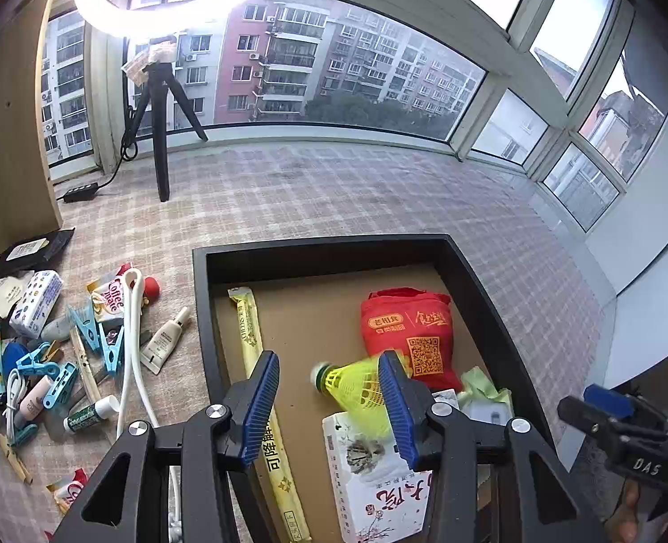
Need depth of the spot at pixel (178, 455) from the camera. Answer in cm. 5.8
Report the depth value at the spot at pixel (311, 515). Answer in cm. 15.5
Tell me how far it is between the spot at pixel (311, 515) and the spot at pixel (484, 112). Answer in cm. 92.0
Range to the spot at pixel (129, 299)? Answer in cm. 19.2
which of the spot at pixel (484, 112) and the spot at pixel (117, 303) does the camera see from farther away spot at pixel (484, 112)
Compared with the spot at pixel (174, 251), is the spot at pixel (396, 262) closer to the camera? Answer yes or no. no
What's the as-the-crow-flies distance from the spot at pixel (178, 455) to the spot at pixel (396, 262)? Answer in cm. 32.0
